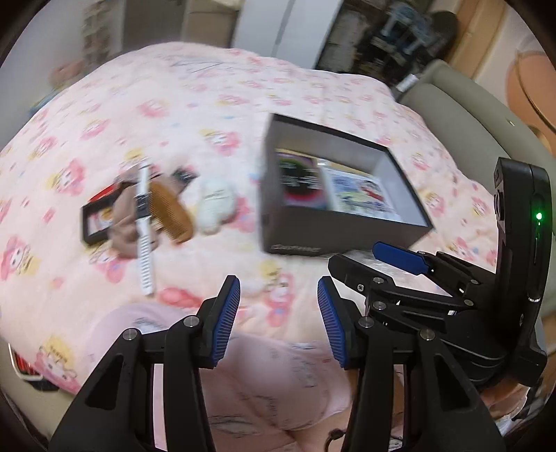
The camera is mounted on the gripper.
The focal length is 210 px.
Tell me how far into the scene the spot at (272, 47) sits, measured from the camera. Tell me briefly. From where the picture was taken, the spot at (272, 47) is about 1257 mm away.
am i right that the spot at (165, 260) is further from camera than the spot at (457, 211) No.
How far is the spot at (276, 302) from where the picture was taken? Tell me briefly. The spot at (276, 302) has a depth from the camera of 262 mm.
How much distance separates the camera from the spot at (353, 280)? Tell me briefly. The camera sees the spot at (353, 280) at a depth of 131 mm.
